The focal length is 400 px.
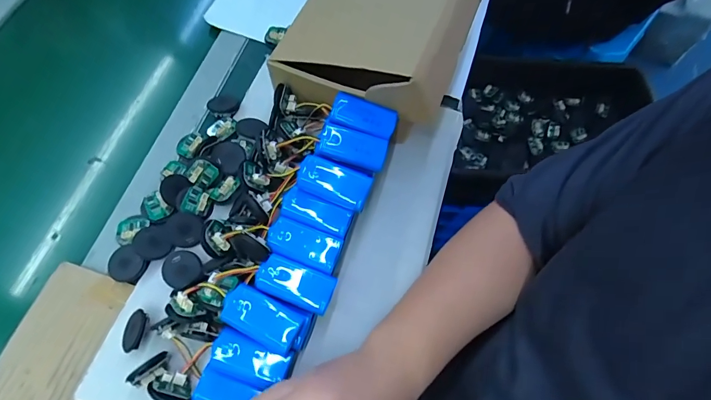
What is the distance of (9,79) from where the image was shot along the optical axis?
69.4cm

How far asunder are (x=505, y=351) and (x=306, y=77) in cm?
33.2

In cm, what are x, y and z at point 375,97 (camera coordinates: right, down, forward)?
(1.9, -10.7, 41.5)

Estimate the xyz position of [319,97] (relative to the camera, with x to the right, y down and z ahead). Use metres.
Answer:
(-0.042, -0.118, 0.457)

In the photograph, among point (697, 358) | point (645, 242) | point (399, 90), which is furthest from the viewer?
point (399, 90)

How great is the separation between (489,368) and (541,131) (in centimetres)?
56.8

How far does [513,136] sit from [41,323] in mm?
790

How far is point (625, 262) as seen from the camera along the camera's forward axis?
0.256 metres

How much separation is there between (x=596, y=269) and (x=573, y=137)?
0.620 m

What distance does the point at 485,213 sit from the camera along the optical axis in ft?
1.322

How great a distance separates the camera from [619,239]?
0.854ft

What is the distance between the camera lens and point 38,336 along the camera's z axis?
37.3 centimetres

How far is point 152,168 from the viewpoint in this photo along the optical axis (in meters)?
0.477

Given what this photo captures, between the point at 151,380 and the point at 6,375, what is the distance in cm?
14.2

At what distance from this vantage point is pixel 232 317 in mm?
348

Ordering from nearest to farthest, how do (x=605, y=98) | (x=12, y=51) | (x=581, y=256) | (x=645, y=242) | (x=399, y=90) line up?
(x=645, y=242) → (x=581, y=256) → (x=399, y=90) → (x=12, y=51) → (x=605, y=98)

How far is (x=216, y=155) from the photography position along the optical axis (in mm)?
447

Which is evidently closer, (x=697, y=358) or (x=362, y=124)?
(x=697, y=358)

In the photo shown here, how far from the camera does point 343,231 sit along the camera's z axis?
38.4 cm

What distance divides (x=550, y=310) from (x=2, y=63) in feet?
2.991

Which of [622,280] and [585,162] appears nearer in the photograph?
[622,280]

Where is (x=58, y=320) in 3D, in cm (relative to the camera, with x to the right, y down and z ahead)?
(-29.0, 11.7, 37.9)

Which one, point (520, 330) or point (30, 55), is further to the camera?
point (30, 55)
